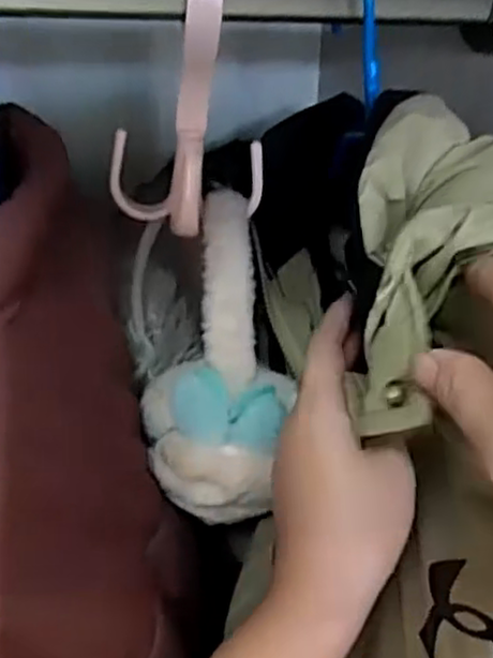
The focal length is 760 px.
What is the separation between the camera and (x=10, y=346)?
28.0 cm

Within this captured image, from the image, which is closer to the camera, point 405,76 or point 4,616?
point 4,616

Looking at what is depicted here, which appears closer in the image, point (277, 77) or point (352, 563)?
point (352, 563)

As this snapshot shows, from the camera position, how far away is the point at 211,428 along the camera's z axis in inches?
15.22

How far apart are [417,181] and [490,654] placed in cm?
19.2

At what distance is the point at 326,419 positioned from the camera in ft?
1.09

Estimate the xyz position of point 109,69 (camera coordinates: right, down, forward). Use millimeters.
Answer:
(-104, -198, 583)

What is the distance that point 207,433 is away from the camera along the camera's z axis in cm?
38.7

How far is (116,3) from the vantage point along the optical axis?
1.237ft

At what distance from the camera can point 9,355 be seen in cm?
27.7

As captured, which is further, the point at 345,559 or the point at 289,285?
the point at 289,285

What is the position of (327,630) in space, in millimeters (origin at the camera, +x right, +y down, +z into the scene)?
(32, 121, 299)

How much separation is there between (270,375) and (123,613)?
5.86 inches

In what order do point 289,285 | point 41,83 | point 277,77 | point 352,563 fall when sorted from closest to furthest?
point 352,563 < point 289,285 < point 41,83 < point 277,77

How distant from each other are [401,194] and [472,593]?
0.17 m

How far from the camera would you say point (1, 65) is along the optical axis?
53.4 cm

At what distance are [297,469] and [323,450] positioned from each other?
1.5 centimetres

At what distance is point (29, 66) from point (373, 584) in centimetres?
43.2

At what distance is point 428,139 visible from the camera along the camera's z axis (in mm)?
330

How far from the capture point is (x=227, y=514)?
40.9 cm

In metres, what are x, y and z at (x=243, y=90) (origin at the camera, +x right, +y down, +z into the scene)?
(-0.002, -0.201, 0.647)

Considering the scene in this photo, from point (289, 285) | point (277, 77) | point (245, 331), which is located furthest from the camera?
point (277, 77)
